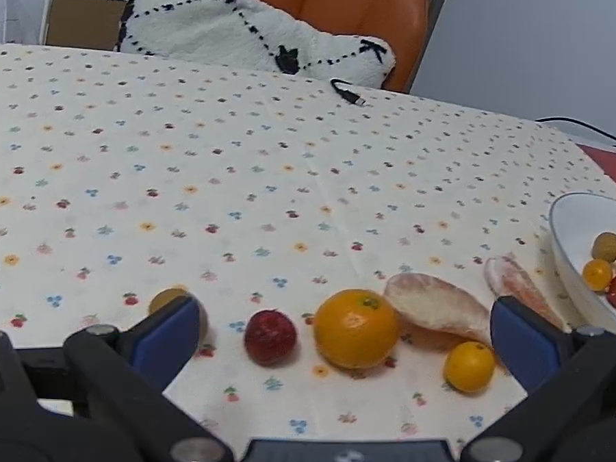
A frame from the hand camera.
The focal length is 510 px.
Question: How far back from the lens is the red fruit at (270, 335), in mm? Number only.
Answer: 210

Question: nearer the camera? the long peeled citrus segment at (437, 315) or the table at (92, 163)
Answer: long peeled citrus segment

Question: From this photo, how wide is the red fruit at (270, 335), in mm? Number only.
Answer: 24

Question: distance camera the small orange at (469, 367)
Use mm. Number only.
Answer: 227

